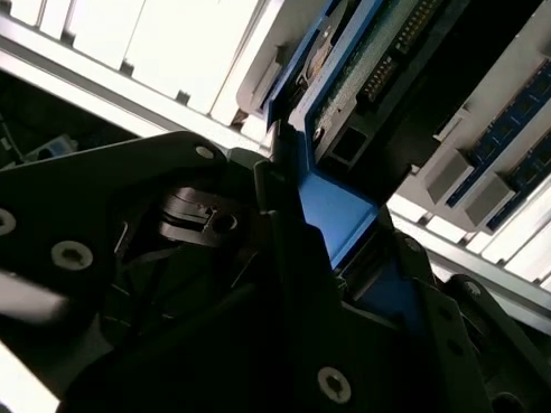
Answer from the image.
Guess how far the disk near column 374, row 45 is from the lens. 12.7 centimeters.
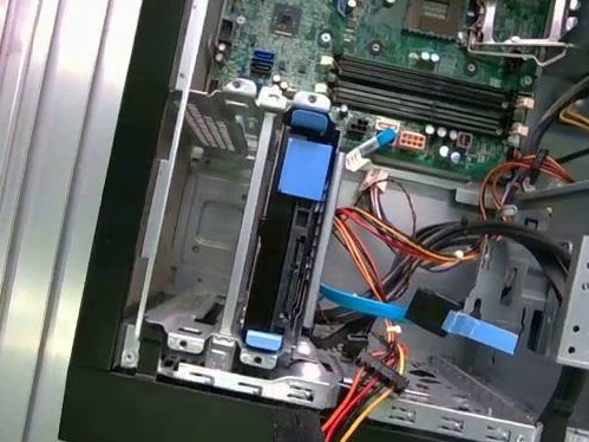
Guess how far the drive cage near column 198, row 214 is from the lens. 37.3 centimeters.
